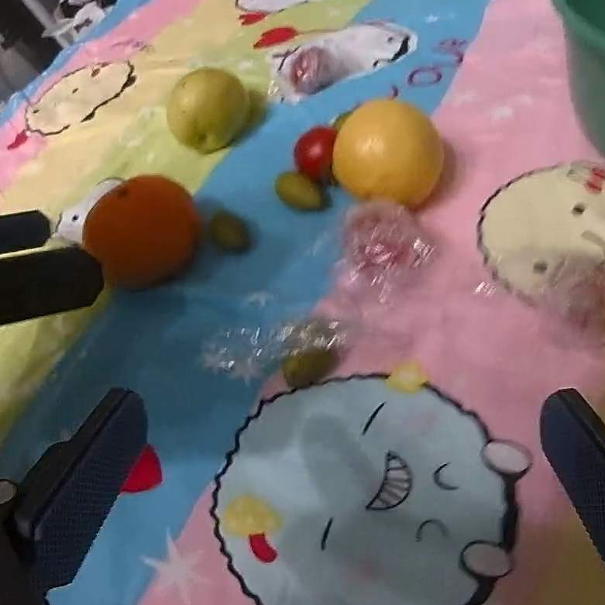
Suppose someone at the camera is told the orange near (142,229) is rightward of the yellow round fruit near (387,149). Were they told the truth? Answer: No.
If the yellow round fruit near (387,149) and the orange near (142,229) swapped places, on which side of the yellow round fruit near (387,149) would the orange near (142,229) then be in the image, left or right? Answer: Right.
